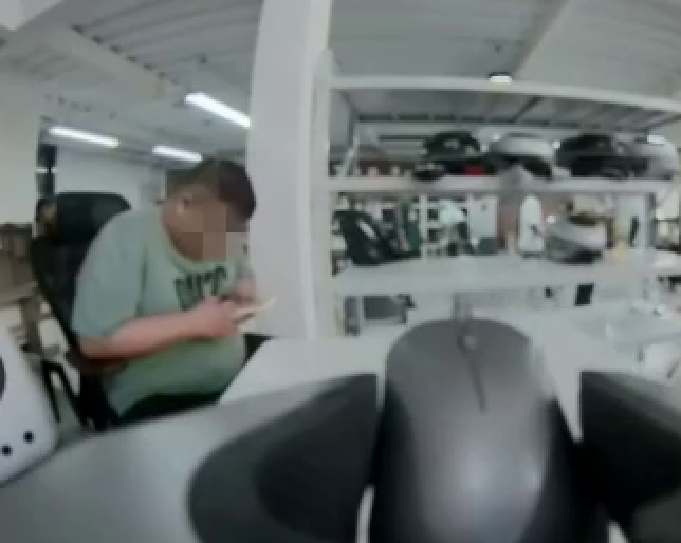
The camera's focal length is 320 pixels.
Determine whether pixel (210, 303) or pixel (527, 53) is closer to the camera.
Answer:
pixel (210, 303)
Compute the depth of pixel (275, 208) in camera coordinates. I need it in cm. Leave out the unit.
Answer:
123
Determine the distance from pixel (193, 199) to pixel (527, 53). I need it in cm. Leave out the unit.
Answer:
261
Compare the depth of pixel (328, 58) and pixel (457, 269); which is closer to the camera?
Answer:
pixel (328, 58)
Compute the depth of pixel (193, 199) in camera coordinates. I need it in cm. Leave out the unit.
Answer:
86
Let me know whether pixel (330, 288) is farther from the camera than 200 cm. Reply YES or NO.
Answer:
NO
